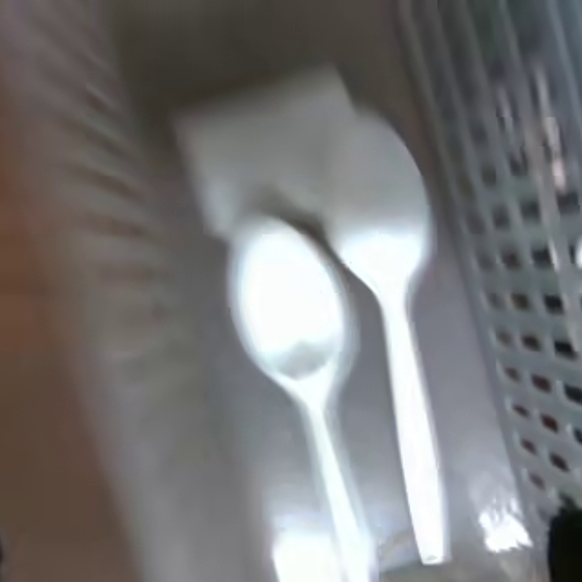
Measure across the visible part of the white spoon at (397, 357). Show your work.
Actual span ≈ 17.4 cm
Edges: (362, 112), (427, 563)
Apparent span = √((427 − 362)² + (563 − 112)²) = 456 px
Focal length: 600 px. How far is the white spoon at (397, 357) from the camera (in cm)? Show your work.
Depth = focal length × actual span ÷ apparent span = 600 × 17.4 ÷ 456 = 22.9 cm
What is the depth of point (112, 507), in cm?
23.1
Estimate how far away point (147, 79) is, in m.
0.217
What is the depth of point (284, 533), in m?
0.231
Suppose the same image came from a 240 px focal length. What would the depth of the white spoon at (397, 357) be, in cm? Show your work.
Depth = focal length × actual span ÷ apparent span = 240 × 17.4 ÷ 456 = 9.2 cm
